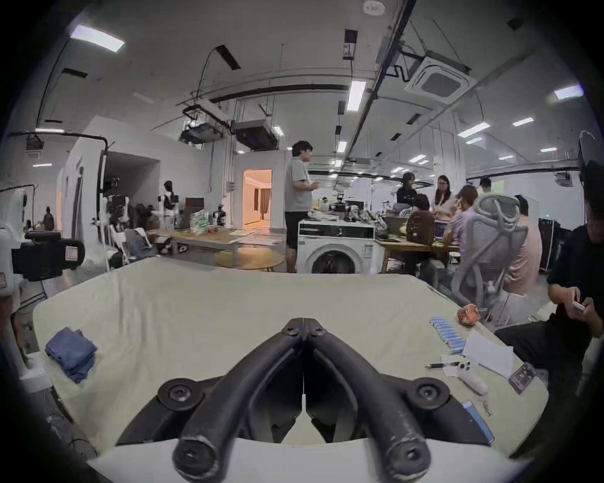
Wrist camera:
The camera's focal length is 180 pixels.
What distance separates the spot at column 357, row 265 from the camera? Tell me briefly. Depth: 1.33m.
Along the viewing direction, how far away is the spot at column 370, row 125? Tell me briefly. Looks like 6.36m.
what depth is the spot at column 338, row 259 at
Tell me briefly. Looks like 1.37m.
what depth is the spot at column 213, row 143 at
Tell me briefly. I'd say 5.16m.
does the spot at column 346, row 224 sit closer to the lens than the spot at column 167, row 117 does yes
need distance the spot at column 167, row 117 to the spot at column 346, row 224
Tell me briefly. approx 6.29m
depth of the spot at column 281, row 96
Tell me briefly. I'd say 4.94m.
